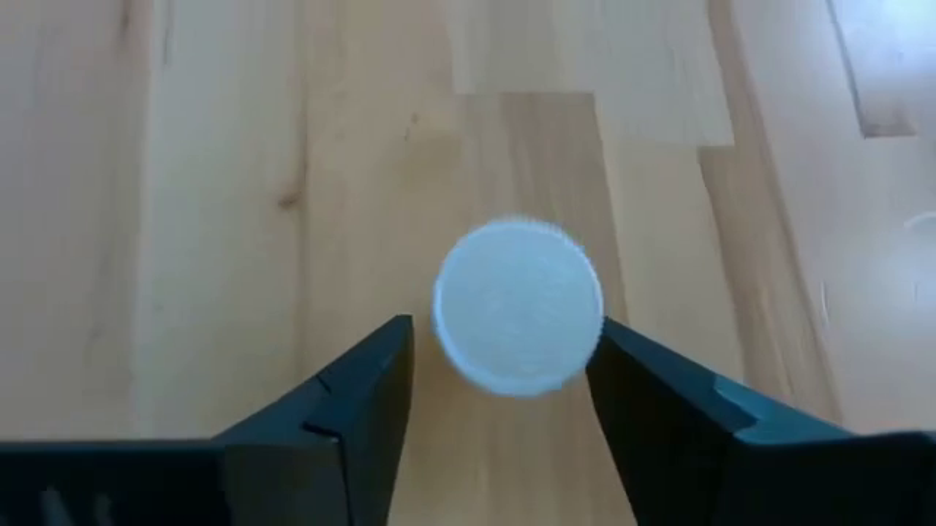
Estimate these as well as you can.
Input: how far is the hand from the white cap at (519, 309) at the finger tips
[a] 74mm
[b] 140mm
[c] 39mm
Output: [c]
